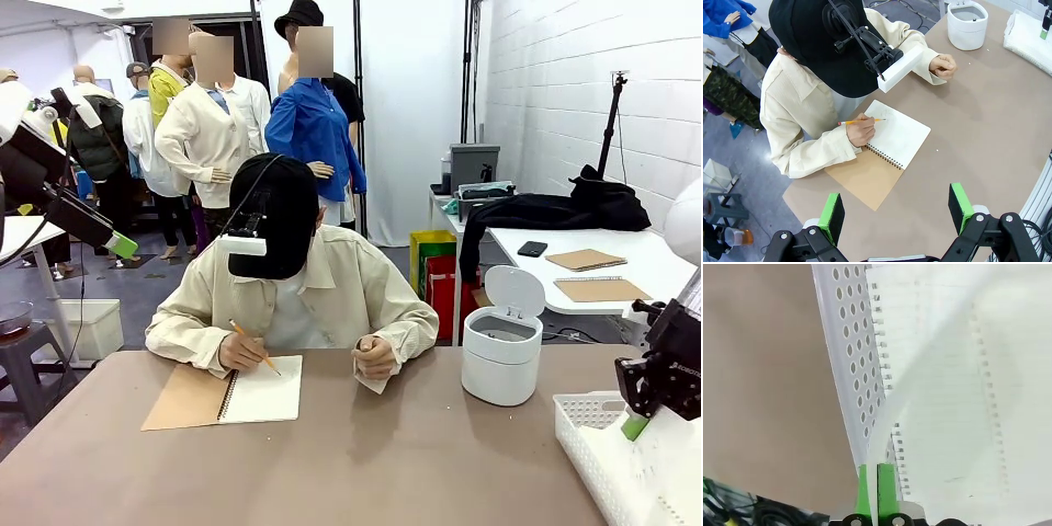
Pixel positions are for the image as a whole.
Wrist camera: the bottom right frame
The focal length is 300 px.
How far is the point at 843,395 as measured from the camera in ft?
0.62

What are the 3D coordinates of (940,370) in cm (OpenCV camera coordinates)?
(4.4, -1.7, 21.1)

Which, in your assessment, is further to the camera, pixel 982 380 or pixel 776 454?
pixel 776 454

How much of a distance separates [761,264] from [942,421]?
0.22m

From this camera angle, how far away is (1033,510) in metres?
0.24

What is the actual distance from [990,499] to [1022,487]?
0.105 feet

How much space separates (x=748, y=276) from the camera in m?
0.27

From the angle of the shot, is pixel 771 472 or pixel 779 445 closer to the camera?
pixel 779 445

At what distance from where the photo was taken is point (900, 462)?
260mm

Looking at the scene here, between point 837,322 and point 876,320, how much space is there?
4.2 cm

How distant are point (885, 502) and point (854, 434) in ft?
0.30

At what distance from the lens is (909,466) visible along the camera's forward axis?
0.848ft

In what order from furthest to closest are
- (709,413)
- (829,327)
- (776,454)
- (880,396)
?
(709,413) > (776,454) > (880,396) > (829,327)

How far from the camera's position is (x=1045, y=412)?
193mm

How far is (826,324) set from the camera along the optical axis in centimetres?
17.2

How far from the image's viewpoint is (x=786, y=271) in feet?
0.82

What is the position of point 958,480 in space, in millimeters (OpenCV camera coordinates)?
(69, 73, 248)
